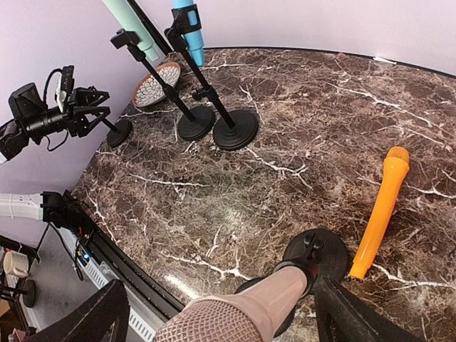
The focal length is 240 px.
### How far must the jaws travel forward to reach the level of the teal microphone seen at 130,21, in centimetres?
36.7

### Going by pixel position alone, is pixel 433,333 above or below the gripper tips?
below

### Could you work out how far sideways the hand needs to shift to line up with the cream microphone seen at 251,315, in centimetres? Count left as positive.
-1.3

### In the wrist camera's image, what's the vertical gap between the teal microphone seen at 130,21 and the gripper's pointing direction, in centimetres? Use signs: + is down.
-17.2

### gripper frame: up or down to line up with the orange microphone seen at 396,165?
down

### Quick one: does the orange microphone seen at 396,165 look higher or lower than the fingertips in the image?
higher

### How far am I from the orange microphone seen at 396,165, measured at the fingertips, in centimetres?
38.1

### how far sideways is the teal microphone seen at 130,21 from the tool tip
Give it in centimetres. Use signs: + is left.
16.0

